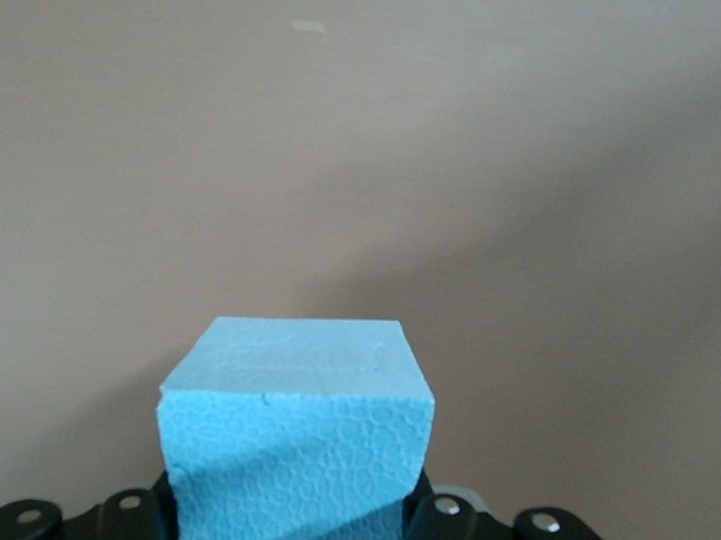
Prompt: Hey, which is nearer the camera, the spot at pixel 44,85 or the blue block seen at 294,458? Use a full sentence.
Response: Checking the spot at pixel 44,85 against the blue block seen at 294,458, the one with less depth is the blue block seen at 294,458.

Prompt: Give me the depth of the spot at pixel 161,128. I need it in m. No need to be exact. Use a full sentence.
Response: The distance between the lens and the spot at pixel 161,128 is 0.23 meters.

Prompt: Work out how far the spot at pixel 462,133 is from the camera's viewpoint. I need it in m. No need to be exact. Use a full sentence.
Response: The distance from the camera to the spot at pixel 462,133 is 0.27 meters.

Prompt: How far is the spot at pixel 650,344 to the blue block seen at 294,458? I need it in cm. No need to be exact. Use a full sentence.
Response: From the spot at pixel 650,344 to the blue block seen at 294,458 it is 26 centimeters.

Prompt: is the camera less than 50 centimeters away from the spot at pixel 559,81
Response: yes

